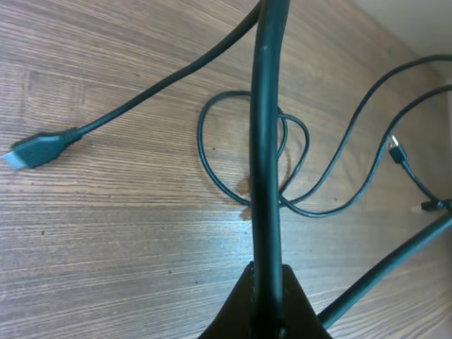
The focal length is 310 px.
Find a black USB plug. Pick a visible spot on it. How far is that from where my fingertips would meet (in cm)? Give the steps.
Where the fingertips would meet: at (267, 279), depth ≈ 9.5 cm
Black USB plug: at (36, 150), depth ≈ 22.6 cm
Ahead = object depth − fingertip depth = 22.6 − 9.5 = 13.1 cm
Right of the fingertips ≈ -17.4 cm
Down from the fingertips ≈ -4.9 cm
Straight-line distance = √(ahead² + right² + down²) = √(13.1² + (-17.4)² + (-4.9)²) = 22.3 cm
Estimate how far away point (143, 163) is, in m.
0.28
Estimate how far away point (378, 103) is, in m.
0.60
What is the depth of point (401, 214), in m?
0.62
